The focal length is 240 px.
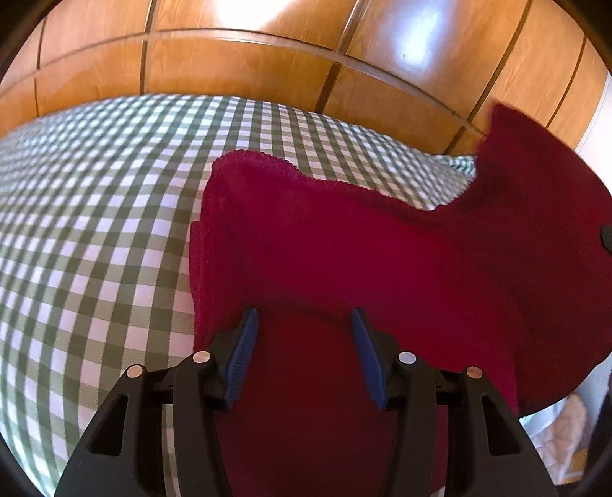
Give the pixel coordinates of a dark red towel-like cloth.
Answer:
(344,249)

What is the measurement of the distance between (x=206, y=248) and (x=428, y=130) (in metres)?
0.57

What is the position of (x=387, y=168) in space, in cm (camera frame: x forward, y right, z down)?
(32.8, 12.4, -13.2)

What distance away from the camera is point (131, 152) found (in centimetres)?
18.4

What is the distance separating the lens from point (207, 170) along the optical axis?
0.646 feet

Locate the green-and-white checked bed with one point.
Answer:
[96,229]

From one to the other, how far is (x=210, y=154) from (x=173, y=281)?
0.15 metres

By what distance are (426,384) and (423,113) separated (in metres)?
0.56

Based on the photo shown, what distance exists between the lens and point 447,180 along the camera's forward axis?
1.354ft

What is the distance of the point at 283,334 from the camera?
123 millimetres

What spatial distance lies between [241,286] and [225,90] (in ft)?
1.31

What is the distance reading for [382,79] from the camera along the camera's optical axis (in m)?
0.36

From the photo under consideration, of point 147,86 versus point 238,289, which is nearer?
point 238,289

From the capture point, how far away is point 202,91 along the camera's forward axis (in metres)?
0.33

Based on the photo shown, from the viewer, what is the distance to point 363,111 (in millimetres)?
414

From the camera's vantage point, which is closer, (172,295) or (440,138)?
(172,295)

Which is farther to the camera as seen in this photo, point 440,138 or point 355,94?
point 440,138

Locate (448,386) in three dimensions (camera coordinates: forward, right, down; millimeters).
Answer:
(63, 50, 46)

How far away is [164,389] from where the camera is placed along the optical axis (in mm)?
59
